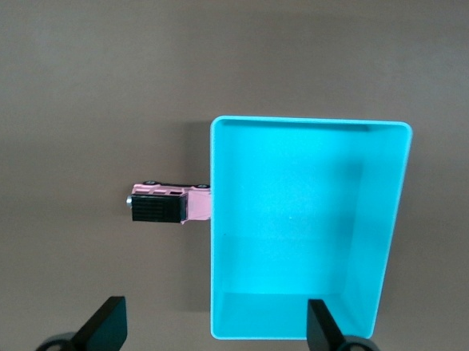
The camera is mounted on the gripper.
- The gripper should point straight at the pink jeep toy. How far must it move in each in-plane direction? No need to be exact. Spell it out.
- eleven centimetres left / two centimetres up
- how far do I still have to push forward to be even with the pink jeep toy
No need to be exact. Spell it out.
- twenty-eight centimetres
